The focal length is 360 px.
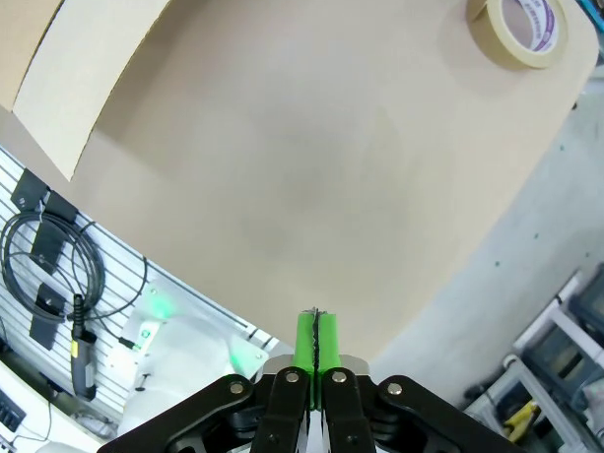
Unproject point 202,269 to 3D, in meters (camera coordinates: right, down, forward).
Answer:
(-0.112, 0.048, 0.390)

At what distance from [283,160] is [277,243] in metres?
0.09

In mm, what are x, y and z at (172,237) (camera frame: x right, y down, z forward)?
(-143, 12, 378)

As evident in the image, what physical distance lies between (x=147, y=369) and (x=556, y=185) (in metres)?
1.58

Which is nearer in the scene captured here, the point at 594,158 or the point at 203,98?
the point at 203,98

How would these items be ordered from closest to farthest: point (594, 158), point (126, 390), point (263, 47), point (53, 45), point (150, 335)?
point (53, 45), point (263, 47), point (150, 335), point (126, 390), point (594, 158)

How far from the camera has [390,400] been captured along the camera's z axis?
9.0cm

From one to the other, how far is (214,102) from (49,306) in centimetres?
52.2

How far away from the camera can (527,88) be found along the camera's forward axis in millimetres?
338

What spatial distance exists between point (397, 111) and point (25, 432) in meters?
1.04

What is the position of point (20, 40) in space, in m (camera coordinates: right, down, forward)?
(-0.246, -0.166, 0.209)

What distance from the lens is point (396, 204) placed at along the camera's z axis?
1.237 feet

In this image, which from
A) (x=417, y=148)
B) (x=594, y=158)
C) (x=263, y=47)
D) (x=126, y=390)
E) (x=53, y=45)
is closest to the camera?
(x=53, y=45)

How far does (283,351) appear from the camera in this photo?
1.947 feet

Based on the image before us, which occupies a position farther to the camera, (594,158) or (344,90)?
(594,158)

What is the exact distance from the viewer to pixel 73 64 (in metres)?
0.21

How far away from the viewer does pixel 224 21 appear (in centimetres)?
31.3

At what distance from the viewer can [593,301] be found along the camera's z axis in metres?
1.35

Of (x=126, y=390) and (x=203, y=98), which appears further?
(x=126, y=390)

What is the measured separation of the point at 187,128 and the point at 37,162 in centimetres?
20.3

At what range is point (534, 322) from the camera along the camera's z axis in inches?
55.17

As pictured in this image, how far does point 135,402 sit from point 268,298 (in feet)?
0.74

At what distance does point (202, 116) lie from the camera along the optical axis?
342mm
